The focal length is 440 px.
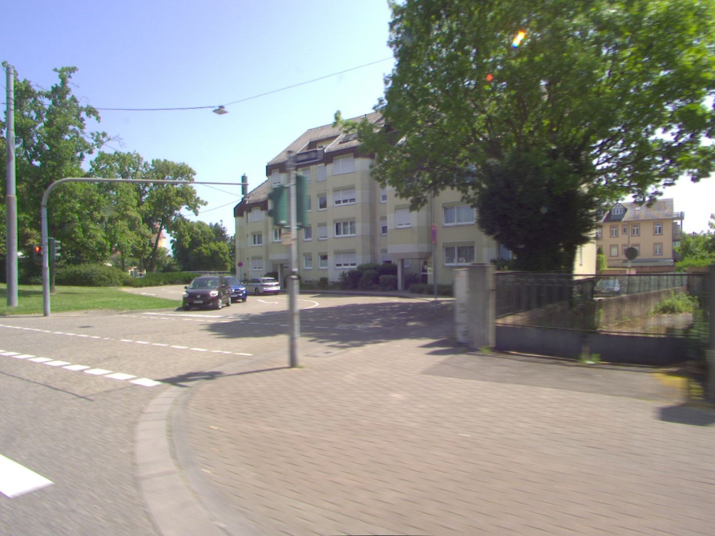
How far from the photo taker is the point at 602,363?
6.74 meters

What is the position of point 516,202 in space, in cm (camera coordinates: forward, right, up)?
(1342, 494, 196)

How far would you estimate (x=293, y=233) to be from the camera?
7221 millimetres

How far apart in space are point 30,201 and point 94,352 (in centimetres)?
3145

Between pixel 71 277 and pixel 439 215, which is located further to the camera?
pixel 71 277

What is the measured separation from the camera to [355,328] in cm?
1257

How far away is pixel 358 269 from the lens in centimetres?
3660

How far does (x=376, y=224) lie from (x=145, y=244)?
37588mm

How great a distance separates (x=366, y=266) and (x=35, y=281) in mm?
39658

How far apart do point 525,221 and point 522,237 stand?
0.63 m

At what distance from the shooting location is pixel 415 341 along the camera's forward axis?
9.48 meters

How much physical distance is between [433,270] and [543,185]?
61.7 ft

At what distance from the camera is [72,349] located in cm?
970

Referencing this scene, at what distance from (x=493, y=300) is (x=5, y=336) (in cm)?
1283

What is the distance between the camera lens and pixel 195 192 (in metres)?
73.4

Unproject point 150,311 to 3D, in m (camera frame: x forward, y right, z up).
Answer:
(20.74, -9.54, -1.96)

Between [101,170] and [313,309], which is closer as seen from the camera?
[313,309]

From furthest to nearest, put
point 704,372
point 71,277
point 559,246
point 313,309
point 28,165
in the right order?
point 71,277
point 28,165
point 313,309
point 559,246
point 704,372

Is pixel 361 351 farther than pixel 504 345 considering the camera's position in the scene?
Yes

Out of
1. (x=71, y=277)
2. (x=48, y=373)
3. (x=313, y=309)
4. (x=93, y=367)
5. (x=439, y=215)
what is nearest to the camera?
(x=48, y=373)

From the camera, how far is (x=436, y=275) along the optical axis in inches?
1231

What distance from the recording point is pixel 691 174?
14.9 meters

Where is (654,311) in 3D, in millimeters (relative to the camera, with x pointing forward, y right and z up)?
(23624, 16541, -2338)
